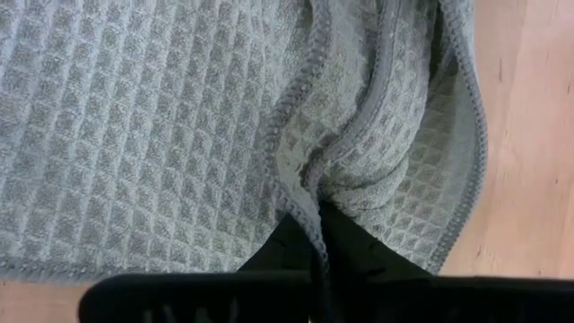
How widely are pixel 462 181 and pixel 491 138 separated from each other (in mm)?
37

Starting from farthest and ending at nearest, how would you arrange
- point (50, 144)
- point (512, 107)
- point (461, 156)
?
point (512, 107) > point (461, 156) > point (50, 144)

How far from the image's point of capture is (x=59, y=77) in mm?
93

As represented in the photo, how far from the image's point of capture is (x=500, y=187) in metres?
0.138

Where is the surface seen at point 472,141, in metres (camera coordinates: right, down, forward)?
(0.072, -0.009, 0.114)

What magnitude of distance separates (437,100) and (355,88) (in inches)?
1.51

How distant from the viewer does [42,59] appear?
0.297ft

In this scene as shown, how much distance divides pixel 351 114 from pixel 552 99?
0.121 metres

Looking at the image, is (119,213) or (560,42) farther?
(560,42)

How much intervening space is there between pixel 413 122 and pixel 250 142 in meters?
0.059

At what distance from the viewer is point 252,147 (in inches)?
4.32

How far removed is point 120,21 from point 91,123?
36 millimetres

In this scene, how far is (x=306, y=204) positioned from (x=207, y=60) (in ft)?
0.205

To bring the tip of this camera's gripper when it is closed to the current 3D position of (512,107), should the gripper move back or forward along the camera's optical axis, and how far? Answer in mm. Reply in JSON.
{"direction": "forward", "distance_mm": 29}

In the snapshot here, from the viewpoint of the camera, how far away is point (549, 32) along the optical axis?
142mm

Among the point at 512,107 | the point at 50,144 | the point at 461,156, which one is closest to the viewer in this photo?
the point at 50,144

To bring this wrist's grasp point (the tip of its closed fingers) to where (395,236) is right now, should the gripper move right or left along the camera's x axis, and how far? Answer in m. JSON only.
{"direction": "right", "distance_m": 0.033}

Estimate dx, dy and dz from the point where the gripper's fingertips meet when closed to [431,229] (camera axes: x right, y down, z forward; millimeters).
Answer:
(49, 8, 10)

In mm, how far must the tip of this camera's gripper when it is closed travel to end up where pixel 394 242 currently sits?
36

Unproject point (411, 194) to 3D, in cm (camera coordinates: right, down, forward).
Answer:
(4.9, 1.2, 11.7)

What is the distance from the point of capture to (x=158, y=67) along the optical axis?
10.1cm

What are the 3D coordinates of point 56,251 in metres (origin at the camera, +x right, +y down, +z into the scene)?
(-0.078, 0.029, 0.096)

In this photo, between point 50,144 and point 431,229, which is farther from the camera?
point 431,229

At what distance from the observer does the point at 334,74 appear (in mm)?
91

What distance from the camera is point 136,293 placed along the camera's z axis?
0.035 m

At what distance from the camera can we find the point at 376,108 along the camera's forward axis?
0.316ft
